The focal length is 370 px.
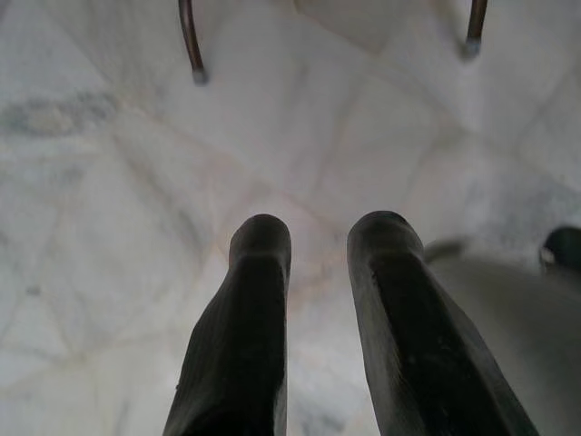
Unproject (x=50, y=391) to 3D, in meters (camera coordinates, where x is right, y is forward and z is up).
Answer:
(-0.485, 0.726, -0.344)

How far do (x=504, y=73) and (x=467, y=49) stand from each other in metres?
0.07

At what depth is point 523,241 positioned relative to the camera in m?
0.58

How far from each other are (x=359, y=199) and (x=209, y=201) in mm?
266

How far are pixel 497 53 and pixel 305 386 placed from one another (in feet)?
2.08

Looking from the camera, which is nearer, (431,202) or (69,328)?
(431,202)

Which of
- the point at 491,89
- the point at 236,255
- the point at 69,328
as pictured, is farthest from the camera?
the point at 69,328

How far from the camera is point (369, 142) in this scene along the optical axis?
615mm

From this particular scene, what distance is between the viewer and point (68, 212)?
719 millimetres

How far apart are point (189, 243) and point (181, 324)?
149mm

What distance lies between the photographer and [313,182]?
0.63 m

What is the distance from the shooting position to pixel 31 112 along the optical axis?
2.492 feet

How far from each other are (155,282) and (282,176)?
1.009ft

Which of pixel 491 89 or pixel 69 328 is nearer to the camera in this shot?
pixel 491 89

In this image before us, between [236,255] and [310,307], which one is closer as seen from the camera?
[236,255]

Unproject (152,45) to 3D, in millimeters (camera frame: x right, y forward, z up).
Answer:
(-268, 689, 326)

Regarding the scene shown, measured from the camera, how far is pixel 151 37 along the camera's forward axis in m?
0.69

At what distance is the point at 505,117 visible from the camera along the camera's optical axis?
0.58 metres

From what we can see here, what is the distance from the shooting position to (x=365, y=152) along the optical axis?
2.015 feet

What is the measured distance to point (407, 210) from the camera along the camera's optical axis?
60.2 cm

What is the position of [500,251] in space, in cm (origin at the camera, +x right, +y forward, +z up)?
(33.0, 58.1, -5.2)

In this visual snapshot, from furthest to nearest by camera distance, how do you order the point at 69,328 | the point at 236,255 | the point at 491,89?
1. the point at 69,328
2. the point at 491,89
3. the point at 236,255

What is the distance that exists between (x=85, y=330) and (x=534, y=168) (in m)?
0.85
